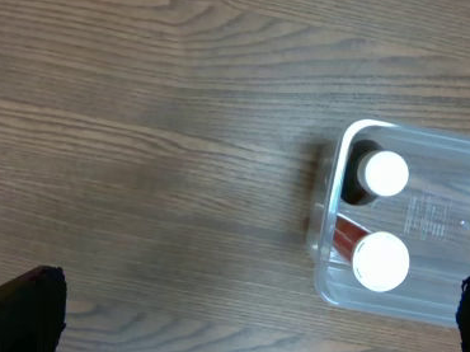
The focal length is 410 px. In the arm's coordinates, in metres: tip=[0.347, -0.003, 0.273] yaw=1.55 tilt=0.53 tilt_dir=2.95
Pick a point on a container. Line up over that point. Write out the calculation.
Container: pixel (452, 212)
Going straight down, the gripper lands at: (229, 200)
Offset right in the image ~ 0.212 m
Offset up in the image ~ -0.011 m
Image right, in the arm's axes = (cos(yaw), sin(yaw)) = (cos(1.55), sin(1.55)) = (0.021, 1.000)
Image up, in the arm's axes = (-sin(yaw), cos(yaw)) = (-1.000, 0.021)
Move = offset right * image right + offset up * image up = 0.212 * (0.021, 1.000) + (-0.011) * (-1.000, 0.021) = (0.015, 0.212) m
New position = tip + move = (0.347, -0.003) + (0.015, 0.212) = (0.362, 0.209) m
Distance to move = sqrt(0.015**2 + 0.212**2) = 0.213 m
Lined up to begin with (within 0.02 m)? 0.213 >= 0.02, so no
